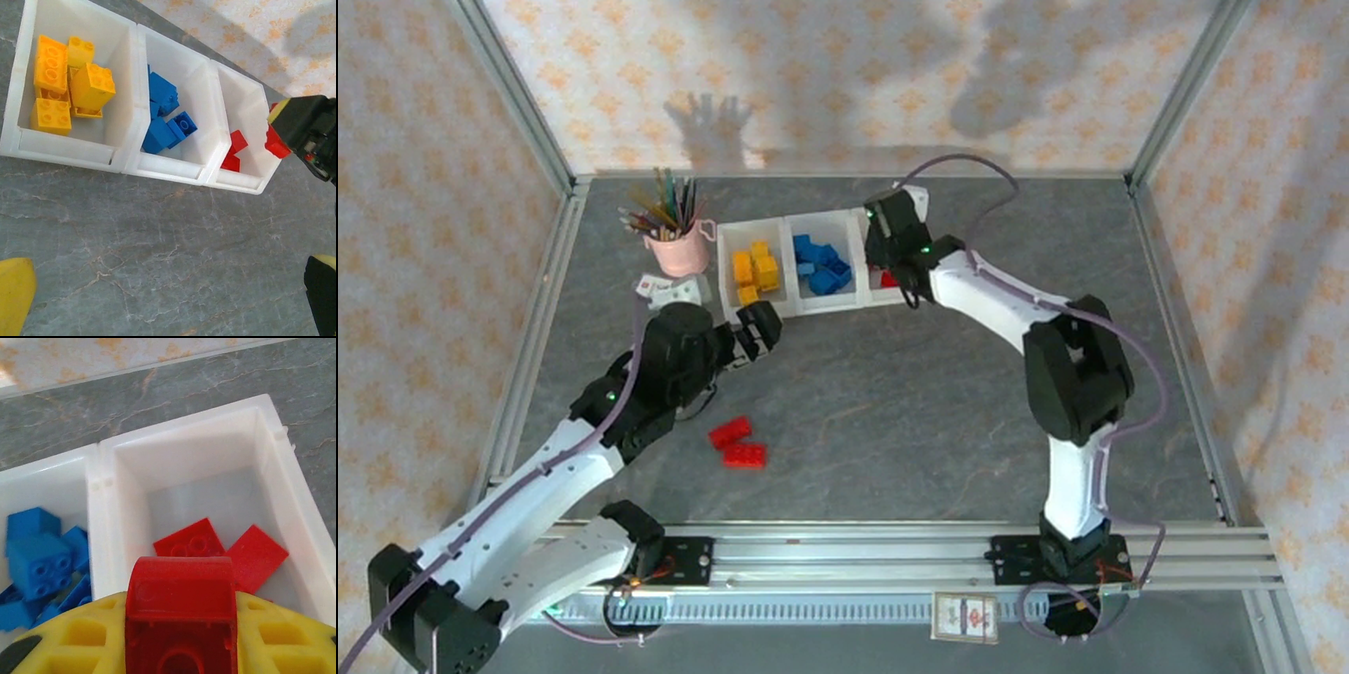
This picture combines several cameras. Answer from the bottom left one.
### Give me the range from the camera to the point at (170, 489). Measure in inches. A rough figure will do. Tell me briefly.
From the lens, the point at (170, 489) is about 10 inches away.

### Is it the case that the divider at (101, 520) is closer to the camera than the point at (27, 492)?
yes

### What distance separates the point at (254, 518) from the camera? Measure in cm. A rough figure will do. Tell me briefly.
The point at (254, 518) sits 22 centimetres from the camera.

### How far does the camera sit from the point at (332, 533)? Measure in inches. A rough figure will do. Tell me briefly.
The depth of the point at (332, 533) is 8 inches.

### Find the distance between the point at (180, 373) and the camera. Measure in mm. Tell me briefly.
The camera sees the point at (180, 373) at a depth of 309 millimetres.

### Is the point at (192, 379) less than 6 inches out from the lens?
no

